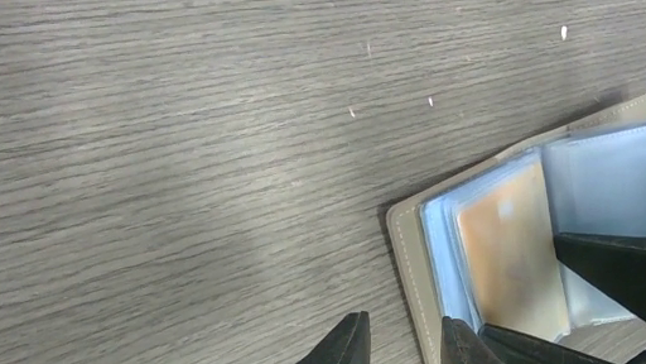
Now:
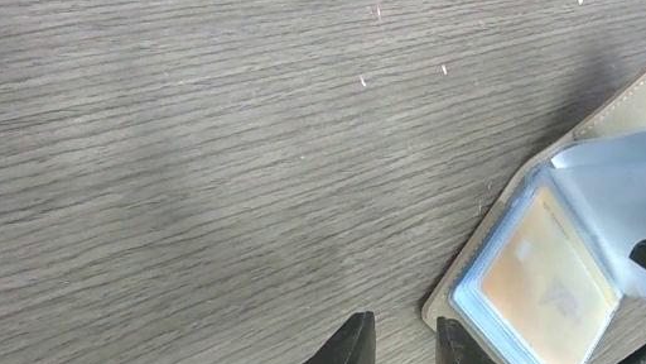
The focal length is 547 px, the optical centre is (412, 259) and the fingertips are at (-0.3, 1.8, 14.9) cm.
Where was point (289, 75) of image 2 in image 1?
[282, 106]
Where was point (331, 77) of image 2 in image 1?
[322, 108]
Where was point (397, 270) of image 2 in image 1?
[381, 290]
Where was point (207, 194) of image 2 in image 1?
[201, 216]
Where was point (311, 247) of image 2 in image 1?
[298, 267]
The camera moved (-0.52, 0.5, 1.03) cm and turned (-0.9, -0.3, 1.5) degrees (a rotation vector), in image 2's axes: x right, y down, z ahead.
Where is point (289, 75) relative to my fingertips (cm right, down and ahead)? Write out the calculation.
Match in image 1: (282, 106)
Lens distortion: small
With the camera's turn undone = (282, 106) rotated by (0.9, 0.3, -1.5) degrees = (280, 100)
Shift in y = 100 - 75 = 25 px
Pixels from centre = 100 - 259 = -159 px
Depth = (focal length · move down - pixels from centre · move ahead) / shift = (547 · 0.5 - (-159) · 1.03) / 25 = (273.5 - (-163.77)) / 25 = 437.27 / 25 = 17.5 cm
Right of the camera = (x - centre x) · depth / focal length = (289 - 412) · 17.5 / 547 = -3.9 cm
Down from the camera = (y - centre y) · depth / focal length = (75 - 259) · 17.5 / 547 = -5.9 cm
Offset = (right, down, depth) - fingertips = (-3.9, -5.9, 17.5) - (-0.3, 1.8, 14.9) = (-3.6, -7.7, 2.6) cm
Between the fingers? no
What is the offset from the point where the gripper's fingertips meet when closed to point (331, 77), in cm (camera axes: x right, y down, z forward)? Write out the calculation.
Match in image 1: (322, 108)
Lens distortion: small
With the camera's turn undone = (322, 108) rotated by (0.9, 0.3, -1.5) degrees = (320, 101)
Shift in y = 101 - 77 = 24 px
Pixels from centre = 101 - 259 = -158 px
Depth = (focal length · move down - pixels from centre · move ahead) / shift = (547 · 0.5 - (-158) · 1.03) / 24 = (273.5 - (-162.74)) / 24 = 436.24 / 24 = 18.2 cm
Right of the camera = (x - centre x) · depth / focal length = (331 - 412) · 18.2 / 547 = -2.7 cm
Down from the camera = (y - centre y) · depth / focal length = (77 - 259) · 18.2 / 547 = -6.1 cm
Offset = (right, down, depth) - fingertips = (-2.7, -6.1, 18.2) - (-0.3, 1.8, 14.9) = (-2.4, -7.9, 3.3) cm
Between the fingers? no
